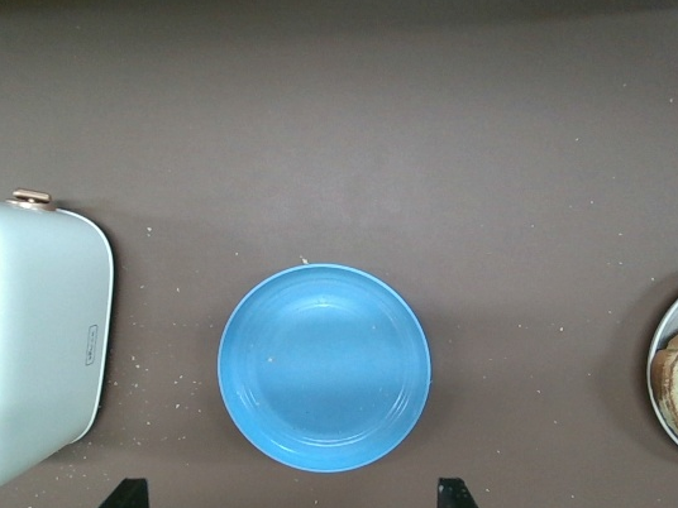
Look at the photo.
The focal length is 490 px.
**Hit the toaster from its right side, as seen in the image: would it move toward the picture's middle?
A: no
B: yes**
A

**In a horizontally flipped print of this photo, which half, left or right, should you tell a friend to check for the toaster?
A: right
B: left**
A

